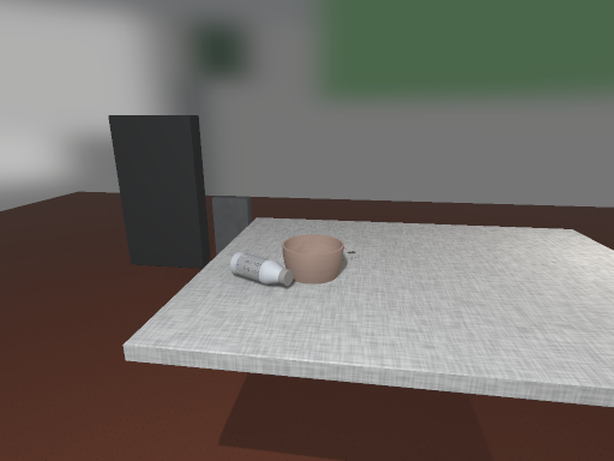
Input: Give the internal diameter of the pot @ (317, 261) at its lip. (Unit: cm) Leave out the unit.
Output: 11.7
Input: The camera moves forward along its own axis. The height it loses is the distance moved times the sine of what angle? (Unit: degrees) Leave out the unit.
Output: 17
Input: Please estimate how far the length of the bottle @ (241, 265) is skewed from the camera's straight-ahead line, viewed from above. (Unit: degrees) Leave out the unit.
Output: 56
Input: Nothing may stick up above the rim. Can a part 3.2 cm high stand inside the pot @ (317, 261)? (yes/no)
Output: Yes.
